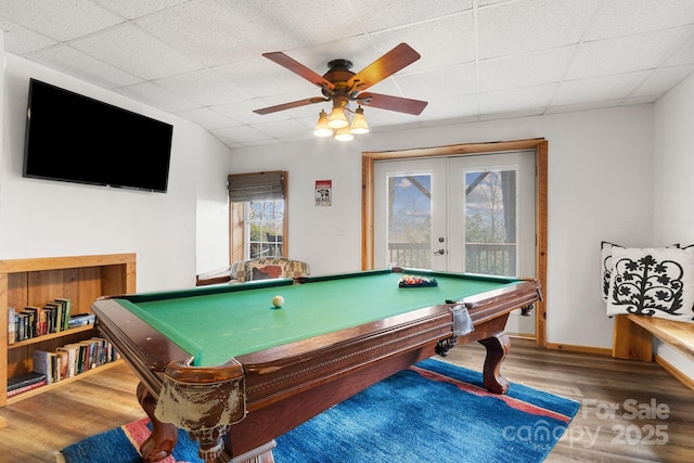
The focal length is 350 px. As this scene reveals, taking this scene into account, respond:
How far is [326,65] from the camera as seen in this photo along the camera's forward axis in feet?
8.36

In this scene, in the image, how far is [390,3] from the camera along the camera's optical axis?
1867mm

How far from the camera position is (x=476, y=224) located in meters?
4.06

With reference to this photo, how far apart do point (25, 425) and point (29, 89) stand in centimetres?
214

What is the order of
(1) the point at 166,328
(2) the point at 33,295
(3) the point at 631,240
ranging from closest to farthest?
(1) the point at 166,328 < (2) the point at 33,295 < (3) the point at 631,240

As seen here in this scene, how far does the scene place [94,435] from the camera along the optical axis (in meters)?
1.97

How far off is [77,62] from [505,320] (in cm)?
353

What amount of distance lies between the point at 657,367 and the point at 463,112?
2.83 metres

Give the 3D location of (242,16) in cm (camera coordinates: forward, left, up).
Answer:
(199, 59, 121)

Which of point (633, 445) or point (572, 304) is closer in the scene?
point (633, 445)

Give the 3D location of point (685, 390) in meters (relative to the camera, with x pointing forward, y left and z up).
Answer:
(2.54, -2.43, -1.14)

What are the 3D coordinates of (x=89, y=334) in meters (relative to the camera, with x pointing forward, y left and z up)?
(3.12, 2.27, -0.91)

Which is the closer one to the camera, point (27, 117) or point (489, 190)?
point (27, 117)

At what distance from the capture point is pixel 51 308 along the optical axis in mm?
2705

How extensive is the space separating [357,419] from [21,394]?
2.30 meters

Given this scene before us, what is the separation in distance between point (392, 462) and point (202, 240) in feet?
11.3

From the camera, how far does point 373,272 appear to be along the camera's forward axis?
2.85 metres

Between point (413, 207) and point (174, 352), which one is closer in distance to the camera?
point (174, 352)

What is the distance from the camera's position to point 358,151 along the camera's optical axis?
4.38m

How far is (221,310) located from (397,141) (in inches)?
125

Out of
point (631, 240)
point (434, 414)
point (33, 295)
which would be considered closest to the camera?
point (434, 414)

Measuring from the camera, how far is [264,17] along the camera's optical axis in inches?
78.6

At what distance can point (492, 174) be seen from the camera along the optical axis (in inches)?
158
